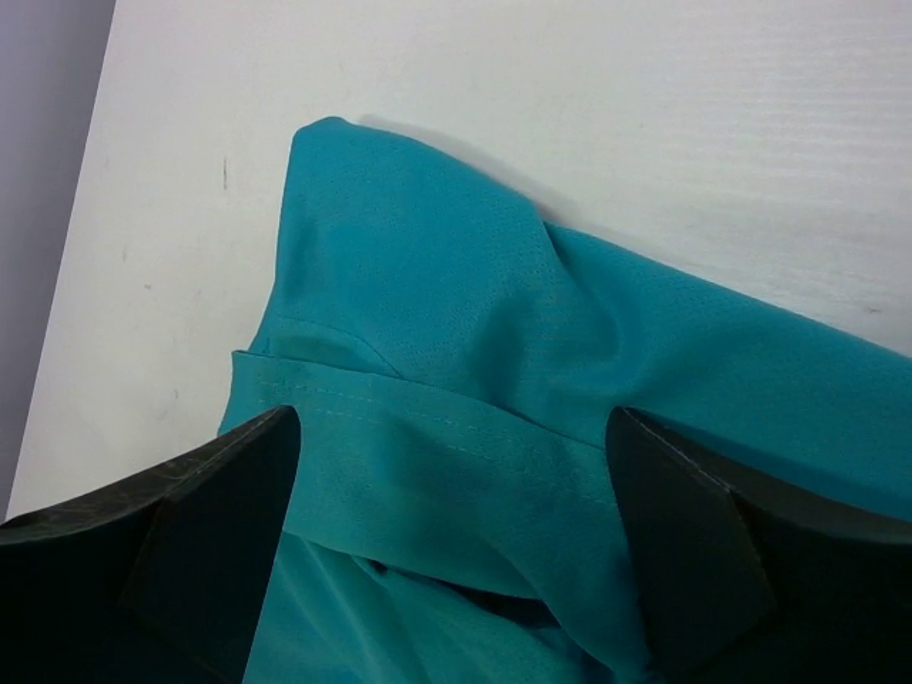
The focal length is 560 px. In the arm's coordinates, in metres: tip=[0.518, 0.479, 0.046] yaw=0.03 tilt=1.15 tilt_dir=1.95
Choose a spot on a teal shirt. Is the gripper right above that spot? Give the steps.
Teal shirt: pixel (453, 341)
Where the gripper would land: (468, 412)
Offset right in the image ≈ -0.004 m
Offset up in the image ≈ 0.020 m
Image right, in the arm's axes = (cos(yaw), sin(yaw)) = (cos(0.03), sin(0.03)) = (1.000, 0.030)
Image up, in the arm's axes = (-sin(yaw), cos(yaw)) = (-0.030, 1.000)
Move = offset right × image right + offset up × image up = -0.004 × (1.000, 0.030) + 0.020 × (-0.030, 1.000) = (-0.005, 0.020) m
Goal = tip + move = (0.518, 0.479) + (-0.005, 0.020) = (0.513, 0.499) m
Length of the move = √((-0.005)² + 0.020²) = 0.021 m
Lined up (within 0.02 m)? 0.021 ≥ 0.02, so no
